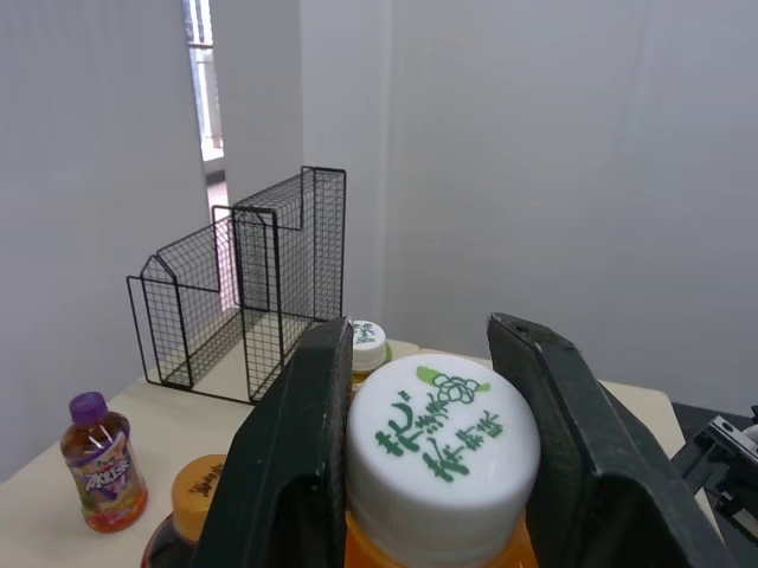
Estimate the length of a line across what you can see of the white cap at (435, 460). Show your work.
Real size ≈ 2.9 cm
Edge pixels: (346, 460), (538, 460)
Size in pixels = 538 − 346 = 192 px
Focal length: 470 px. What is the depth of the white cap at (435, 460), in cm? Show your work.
Depth = focal length × real size ÷ size in pixels = 470 × 2.9 ÷ 192 = 7.1 cm
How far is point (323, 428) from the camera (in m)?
0.06
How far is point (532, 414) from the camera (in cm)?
7.5
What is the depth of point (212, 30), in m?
0.81
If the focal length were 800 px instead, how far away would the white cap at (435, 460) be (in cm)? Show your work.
Depth = focal length × real size ÷ size in pixels = 800 × 2.9 ÷ 192 = 12.1 cm
